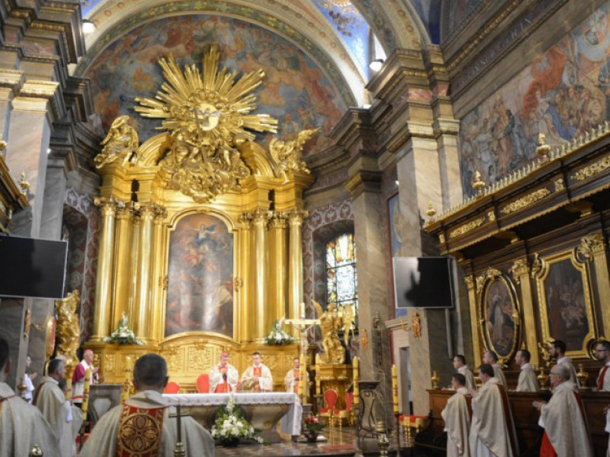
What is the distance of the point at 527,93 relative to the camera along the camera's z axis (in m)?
9.85

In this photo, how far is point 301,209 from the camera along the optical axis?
1710 centimetres

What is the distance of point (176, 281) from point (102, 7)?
6.89 metres

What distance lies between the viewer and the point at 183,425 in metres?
3.50

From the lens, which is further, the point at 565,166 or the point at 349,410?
the point at 349,410

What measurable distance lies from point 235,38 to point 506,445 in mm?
12972

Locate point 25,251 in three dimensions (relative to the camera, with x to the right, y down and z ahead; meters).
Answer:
(-3.93, 0.32, 8.87)

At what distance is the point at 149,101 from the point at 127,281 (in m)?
4.72

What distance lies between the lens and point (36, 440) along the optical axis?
10.1 feet

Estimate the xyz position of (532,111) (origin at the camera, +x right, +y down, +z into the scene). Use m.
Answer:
(3.43, -1.77, 9.74)

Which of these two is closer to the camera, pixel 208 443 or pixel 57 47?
pixel 208 443

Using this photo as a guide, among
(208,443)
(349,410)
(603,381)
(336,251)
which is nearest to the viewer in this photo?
(208,443)

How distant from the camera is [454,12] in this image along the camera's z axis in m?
12.0

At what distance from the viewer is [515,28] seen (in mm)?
10192

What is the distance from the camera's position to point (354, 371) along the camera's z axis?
11.7m

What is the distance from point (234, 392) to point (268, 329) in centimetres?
591

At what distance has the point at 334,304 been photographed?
16.4m

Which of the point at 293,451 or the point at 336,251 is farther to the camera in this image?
the point at 336,251

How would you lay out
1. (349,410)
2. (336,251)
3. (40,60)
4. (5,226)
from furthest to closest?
1. (336,251)
2. (349,410)
3. (40,60)
4. (5,226)

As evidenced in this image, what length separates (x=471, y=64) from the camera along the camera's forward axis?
37.1 feet

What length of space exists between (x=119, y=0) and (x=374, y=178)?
23.5ft

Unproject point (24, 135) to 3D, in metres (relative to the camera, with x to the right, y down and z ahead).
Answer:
(-4.42, -1.46, 9.91)

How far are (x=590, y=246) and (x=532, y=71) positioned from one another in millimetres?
3226
